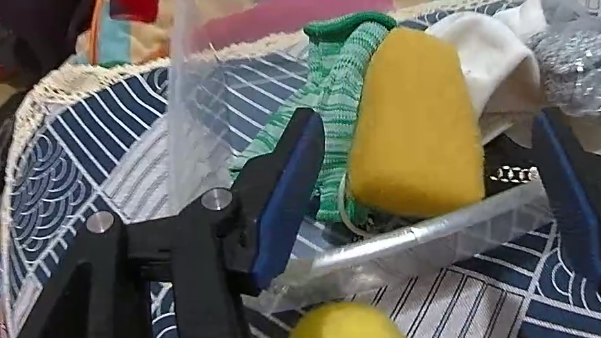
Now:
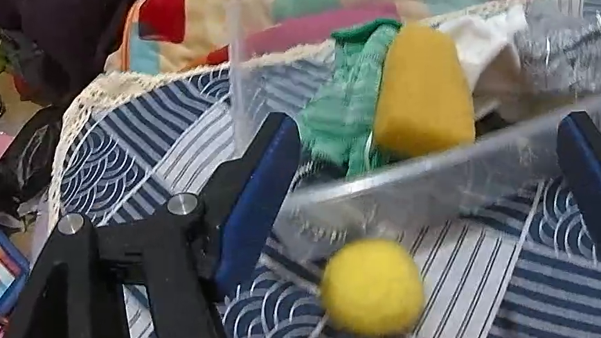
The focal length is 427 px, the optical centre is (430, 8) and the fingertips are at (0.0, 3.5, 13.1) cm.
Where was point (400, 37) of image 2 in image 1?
[388, 40]
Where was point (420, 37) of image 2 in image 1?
[414, 41]
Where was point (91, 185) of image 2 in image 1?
[38, 201]
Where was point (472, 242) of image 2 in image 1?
[471, 297]
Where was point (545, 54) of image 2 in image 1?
[574, 69]
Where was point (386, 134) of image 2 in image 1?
[365, 168]
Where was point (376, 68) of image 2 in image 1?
[356, 78]
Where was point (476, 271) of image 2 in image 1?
[474, 332]
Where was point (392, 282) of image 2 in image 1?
out of view
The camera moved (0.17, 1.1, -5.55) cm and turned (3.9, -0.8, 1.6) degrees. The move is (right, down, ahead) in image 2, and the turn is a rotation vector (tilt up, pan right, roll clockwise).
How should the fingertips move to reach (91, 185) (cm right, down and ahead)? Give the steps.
In image 1: (38, 201)
Lens distortion: too large to triangulate
Estimated depth ~ 19.9 cm
Right of the camera ~ -22.8 cm
Down from the camera ~ 11.8 cm
Offset = (right, down, depth) - fingertips = (-22.8, 11.8, 19.9) - (0.0, 3.5, 13.1) = (-22.8, 8.3, 6.8) cm
If I closed now, would that point be between the fingertips? no
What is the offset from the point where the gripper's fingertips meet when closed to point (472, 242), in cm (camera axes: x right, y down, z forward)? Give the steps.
In image 1: (471, 297)
Lens distortion: too large to triangulate
Estimated depth ~ 20.4 cm
Right of the camera ~ 2.3 cm
Down from the camera ~ 12.5 cm
Offset = (right, down, depth) - fingertips = (2.3, 12.5, 20.4) - (0.0, 3.5, 13.1) = (2.3, 9.0, 7.3) cm
If I closed now, would that point be between the fingertips? no
